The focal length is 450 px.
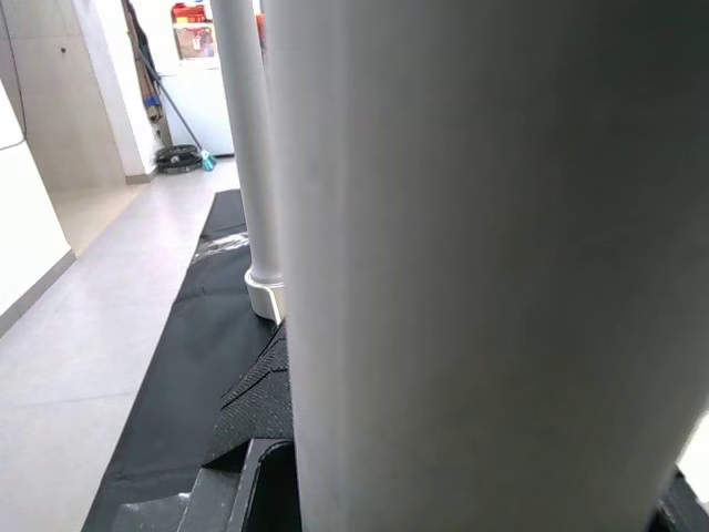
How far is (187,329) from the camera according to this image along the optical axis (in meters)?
0.392

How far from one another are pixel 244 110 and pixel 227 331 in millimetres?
185

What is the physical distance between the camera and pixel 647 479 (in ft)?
0.181

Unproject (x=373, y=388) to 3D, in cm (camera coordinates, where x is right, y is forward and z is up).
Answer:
(0.2, 6.2, -1.8)

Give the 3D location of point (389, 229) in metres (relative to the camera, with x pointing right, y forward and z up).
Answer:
(0.004, 0.051, 0.004)

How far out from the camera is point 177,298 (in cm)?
44.3

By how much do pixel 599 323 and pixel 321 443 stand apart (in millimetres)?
41

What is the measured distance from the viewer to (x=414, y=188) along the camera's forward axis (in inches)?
1.87

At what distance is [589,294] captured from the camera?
0.047 m

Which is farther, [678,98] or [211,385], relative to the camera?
[211,385]

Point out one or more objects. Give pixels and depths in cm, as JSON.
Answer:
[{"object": "leg", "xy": [489, 267], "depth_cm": 4.8}]

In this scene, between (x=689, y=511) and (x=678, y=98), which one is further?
(x=689, y=511)

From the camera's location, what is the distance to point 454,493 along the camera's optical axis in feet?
0.201

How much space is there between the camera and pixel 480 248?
4.7cm

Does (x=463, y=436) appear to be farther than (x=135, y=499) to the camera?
No

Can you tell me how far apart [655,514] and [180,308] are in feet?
1.377

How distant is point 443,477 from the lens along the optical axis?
61 millimetres

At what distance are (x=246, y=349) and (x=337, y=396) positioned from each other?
12.54 inches
